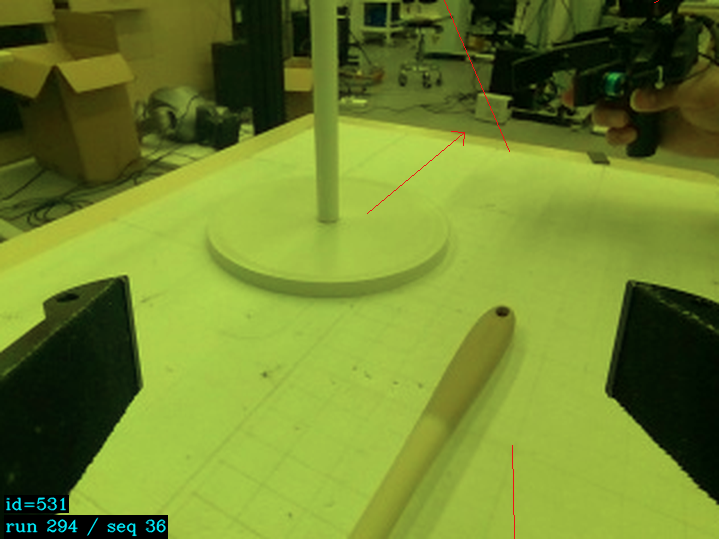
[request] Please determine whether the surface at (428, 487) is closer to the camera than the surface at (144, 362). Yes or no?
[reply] Yes.
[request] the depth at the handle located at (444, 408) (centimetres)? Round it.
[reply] 25
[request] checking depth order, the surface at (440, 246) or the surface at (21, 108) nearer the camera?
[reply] surface at (440, 246)
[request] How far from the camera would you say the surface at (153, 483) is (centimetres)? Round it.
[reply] 22
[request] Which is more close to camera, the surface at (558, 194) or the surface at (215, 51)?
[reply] surface at (558, 194)
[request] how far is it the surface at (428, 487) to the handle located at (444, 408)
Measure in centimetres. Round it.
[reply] 4
